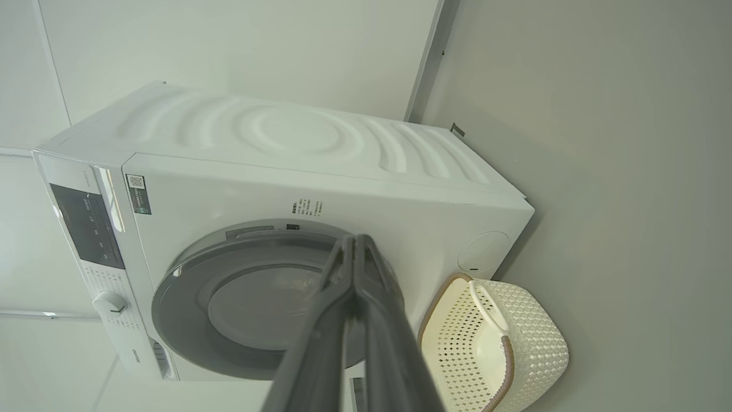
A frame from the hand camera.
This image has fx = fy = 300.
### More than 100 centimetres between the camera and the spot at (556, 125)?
no

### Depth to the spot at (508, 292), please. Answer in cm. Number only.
47.0

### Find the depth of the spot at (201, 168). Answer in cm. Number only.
36.9

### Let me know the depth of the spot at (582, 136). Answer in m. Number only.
0.427

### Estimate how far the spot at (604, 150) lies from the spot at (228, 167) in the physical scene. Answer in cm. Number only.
49.5

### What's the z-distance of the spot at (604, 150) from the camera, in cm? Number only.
39.5

